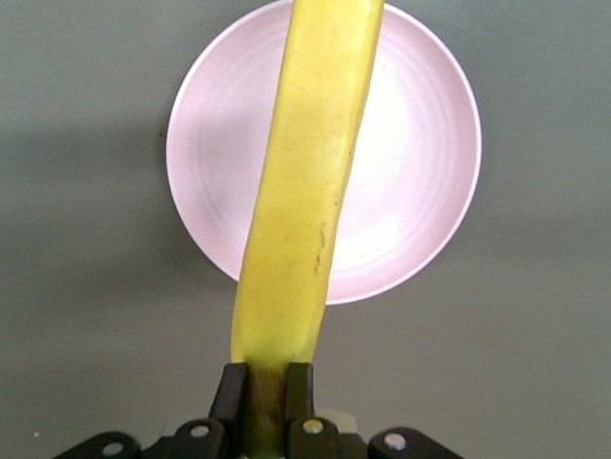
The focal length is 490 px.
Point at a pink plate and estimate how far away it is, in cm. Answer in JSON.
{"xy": [415, 173], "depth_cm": 32.3}
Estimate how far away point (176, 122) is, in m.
0.299
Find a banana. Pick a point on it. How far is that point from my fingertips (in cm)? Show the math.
Where the fingertips would meet: at (268, 394), depth ≈ 16.4 cm
Banana: at (339, 5), depth ≈ 13.8 cm
Forward = object depth − fingertip depth = 13.8 − 16.4 = -2.6 cm
Right of the fingertips ≈ 2.1 cm
Down from the fingertips ≈ -11.9 cm
Total distance = √(forward² + right² + down²) = √((-2.6)² + 2.1² + (-11.9)²) = 12.4 cm
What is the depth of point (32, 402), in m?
0.377
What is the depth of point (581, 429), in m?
0.409
